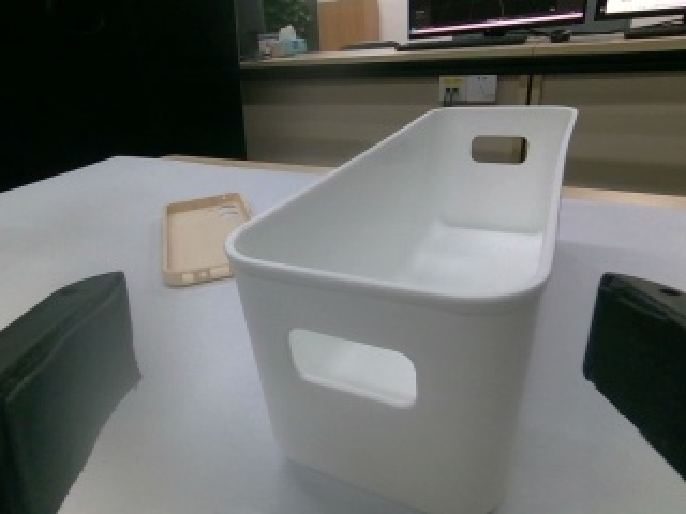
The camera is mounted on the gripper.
> Work out how far the surface at 153,69 is from the surface at 174,95. Roughly is fine.
0.1 m
> Work out how far the surface at 635,91 is from the surface at 530,326. Roughly is fine.
1.5 m
> Work out how far the surface at 419,67 is from the surface at 28,153. Roughly is fine.
1.2 m
> Estimate the distance between the camera and the surface at 635,91. Roughly is fine.
1.3 m
> Check whether the distance from the camera to the surface at 530,326 is below 0.3 m. Yes or no?
yes
> Report the depth value at the surface at 513,213. Roughly is fine.
0.4 m
